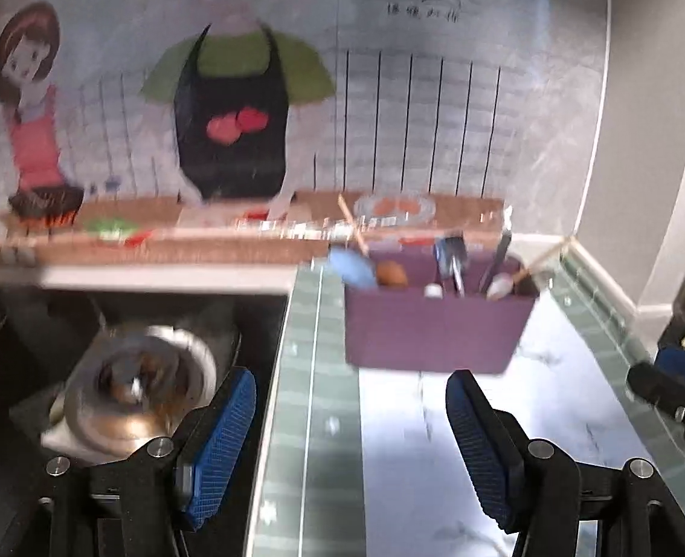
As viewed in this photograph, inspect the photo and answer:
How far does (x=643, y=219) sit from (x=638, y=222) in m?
0.011

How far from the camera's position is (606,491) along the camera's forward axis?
0.056 metres

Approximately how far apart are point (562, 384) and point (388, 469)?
225 mm

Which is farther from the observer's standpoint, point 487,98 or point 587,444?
point 487,98

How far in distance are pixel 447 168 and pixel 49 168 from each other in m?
0.654

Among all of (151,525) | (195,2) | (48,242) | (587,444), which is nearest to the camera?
(151,525)

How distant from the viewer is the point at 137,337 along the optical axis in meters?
0.363

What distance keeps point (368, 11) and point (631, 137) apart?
39.2 cm

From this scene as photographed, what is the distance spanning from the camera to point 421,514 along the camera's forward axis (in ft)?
0.813

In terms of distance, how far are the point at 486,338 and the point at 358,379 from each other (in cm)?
13.7

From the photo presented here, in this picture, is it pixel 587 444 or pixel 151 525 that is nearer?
pixel 151 525

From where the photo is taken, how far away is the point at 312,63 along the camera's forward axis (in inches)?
16.37

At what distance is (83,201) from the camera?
0.509 m

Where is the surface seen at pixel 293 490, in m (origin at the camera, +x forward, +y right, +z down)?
(0.264, -0.040, 0.171)

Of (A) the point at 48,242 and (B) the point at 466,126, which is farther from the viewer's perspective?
(A) the point at 48,242

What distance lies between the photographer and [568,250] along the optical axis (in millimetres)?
537

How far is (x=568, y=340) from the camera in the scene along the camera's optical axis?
0.415 meters

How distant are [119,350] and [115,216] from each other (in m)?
0.289

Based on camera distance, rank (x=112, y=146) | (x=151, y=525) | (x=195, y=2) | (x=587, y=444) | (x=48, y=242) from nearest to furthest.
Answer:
(x=151, y=525) < (x=587, y=444) < (x=195, y=2) < (x=112, y=146) < (x=48, y=242)

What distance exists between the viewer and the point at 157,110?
441mm

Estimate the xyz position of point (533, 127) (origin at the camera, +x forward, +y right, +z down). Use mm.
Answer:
(451, 273, -215)

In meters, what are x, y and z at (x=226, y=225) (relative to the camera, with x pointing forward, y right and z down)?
(0.539, -0.176, -0.080)

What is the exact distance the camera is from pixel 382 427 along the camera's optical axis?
32.6 centimetres
